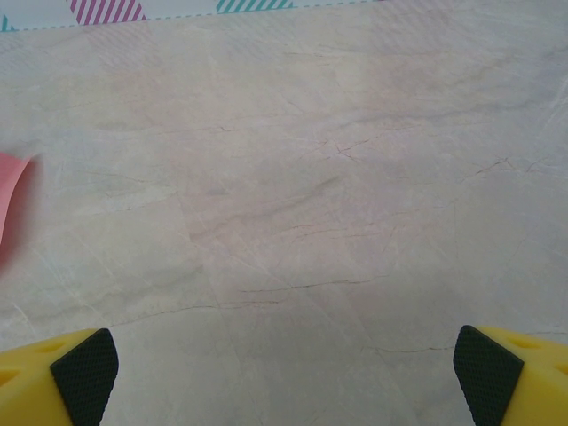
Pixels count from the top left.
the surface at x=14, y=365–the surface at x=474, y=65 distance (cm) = 32.3
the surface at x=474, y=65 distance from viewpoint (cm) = 27.0
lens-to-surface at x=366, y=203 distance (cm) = 20.0
